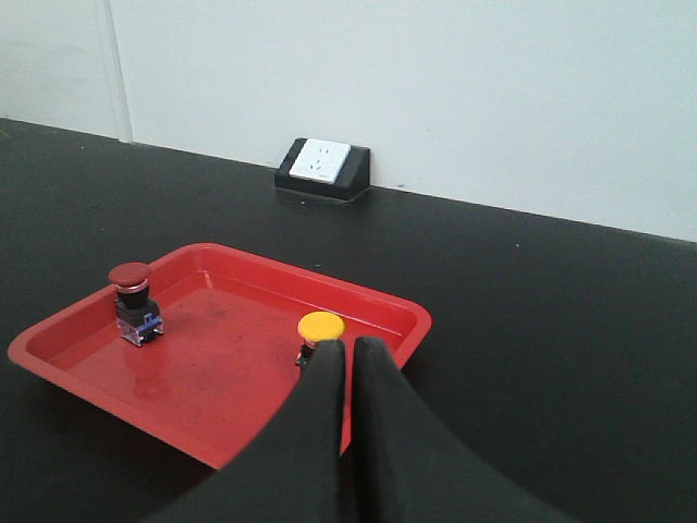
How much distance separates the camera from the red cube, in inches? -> Can't see any red cube.
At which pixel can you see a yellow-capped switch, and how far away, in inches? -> [321, 328], 17.5 inches
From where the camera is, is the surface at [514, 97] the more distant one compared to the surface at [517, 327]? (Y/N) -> Y.
